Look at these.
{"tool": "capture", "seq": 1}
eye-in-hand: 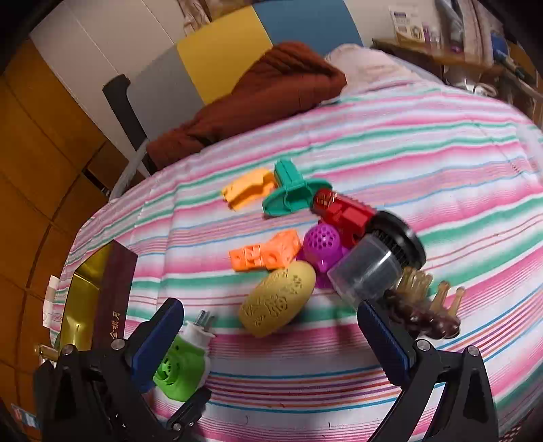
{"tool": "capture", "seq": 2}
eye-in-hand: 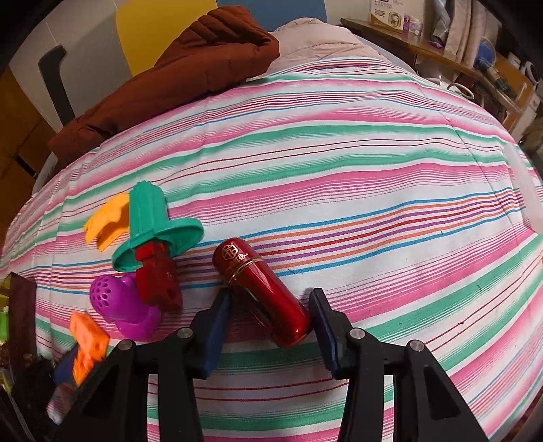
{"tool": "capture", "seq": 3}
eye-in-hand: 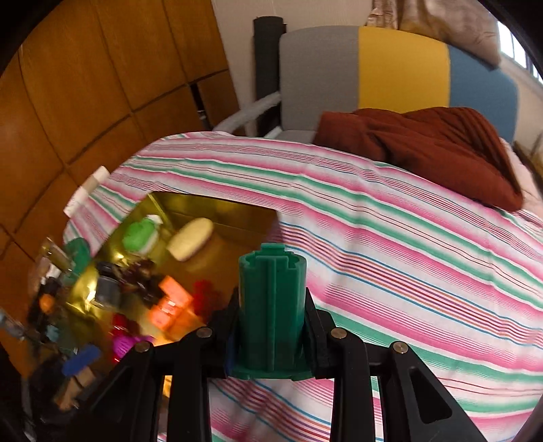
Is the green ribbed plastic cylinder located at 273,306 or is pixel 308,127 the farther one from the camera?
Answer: pixel 308,127
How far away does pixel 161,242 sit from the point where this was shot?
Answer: 31.9 cm
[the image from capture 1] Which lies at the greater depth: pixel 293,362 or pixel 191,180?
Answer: pixel 191,180
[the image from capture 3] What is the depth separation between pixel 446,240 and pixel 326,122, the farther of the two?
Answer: 14.4 cm
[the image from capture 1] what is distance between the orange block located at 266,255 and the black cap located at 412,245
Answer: 12.4 cm
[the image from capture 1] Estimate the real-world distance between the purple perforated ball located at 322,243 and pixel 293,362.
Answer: 10.0 cm
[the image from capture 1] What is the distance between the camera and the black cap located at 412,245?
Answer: 12.0 cm
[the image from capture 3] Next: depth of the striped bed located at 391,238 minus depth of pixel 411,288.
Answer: 4.5 cm
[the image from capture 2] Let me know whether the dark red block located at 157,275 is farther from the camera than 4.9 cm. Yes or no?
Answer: yes
